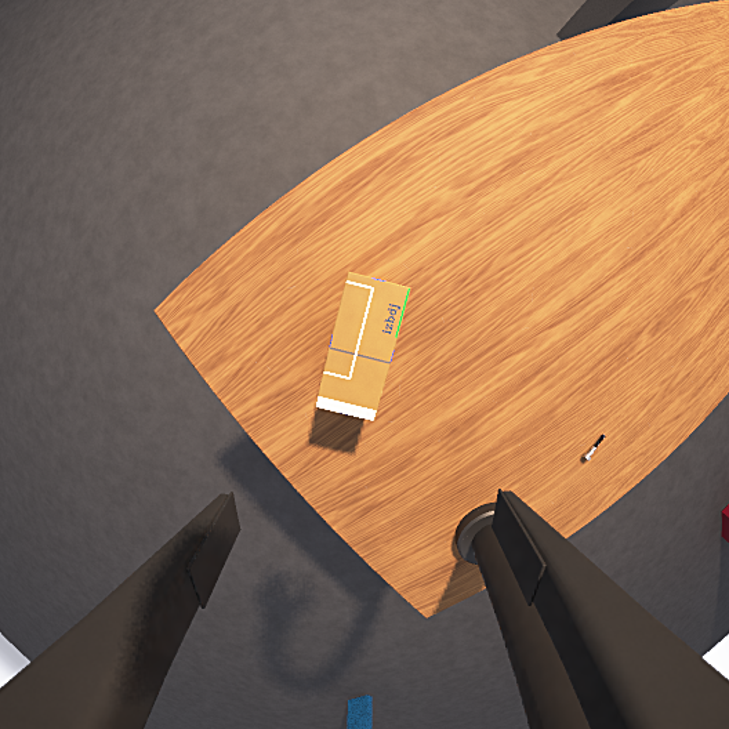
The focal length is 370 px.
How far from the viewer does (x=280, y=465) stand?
0.402 meters

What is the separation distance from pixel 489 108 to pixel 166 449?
1.285m

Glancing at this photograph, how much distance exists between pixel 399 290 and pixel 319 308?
0.108 m

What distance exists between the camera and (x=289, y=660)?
1.404 m

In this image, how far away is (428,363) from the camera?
376 mm

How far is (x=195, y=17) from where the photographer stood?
2.612 feet

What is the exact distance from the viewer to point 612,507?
3.968 ft

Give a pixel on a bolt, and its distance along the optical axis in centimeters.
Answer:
(594,448), 39.2 centimeters

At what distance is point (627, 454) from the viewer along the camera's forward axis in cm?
40.5

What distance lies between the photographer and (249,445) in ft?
3.710

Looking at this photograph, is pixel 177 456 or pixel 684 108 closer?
pixel 684 108

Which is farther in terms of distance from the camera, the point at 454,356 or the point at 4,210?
the point at 4,210

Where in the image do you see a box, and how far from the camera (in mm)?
(362, 345), 292 mm

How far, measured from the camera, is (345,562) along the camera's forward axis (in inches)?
48.81

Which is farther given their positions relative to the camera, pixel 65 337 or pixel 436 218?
pixel 65 337

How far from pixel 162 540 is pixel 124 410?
562mm

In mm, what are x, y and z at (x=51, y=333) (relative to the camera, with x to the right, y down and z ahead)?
(-1156, -123, 1041)

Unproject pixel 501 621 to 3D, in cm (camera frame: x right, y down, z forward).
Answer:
(12.9, 23.7, 27.2)

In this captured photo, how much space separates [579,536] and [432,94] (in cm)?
167.1
